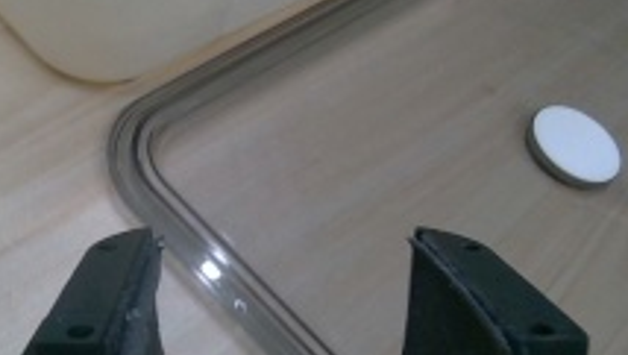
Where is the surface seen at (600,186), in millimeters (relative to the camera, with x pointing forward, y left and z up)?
(250, -103, -4)

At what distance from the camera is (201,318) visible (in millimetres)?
165

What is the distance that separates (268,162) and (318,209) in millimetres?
22

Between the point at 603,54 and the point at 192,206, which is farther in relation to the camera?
the point at 603,54

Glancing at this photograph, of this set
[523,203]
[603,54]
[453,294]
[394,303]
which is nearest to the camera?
[453,294]

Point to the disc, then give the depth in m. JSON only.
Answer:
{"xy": [576, 145], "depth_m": 0.254}

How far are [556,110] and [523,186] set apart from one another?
41mm

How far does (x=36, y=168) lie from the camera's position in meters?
0.17

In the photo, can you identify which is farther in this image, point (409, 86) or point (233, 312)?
point (409, 86)

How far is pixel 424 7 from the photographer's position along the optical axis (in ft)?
0.94

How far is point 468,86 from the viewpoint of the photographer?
0.866 feet

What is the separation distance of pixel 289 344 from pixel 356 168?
7.0 centimetres

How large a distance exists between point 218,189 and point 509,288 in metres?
0.12

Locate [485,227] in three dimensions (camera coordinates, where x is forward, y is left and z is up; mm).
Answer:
(222, -56, -17)

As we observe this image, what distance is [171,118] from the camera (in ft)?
0.66

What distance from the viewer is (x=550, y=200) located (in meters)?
0.24

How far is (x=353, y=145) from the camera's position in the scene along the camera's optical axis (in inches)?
8.78

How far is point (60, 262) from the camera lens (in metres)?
0.16
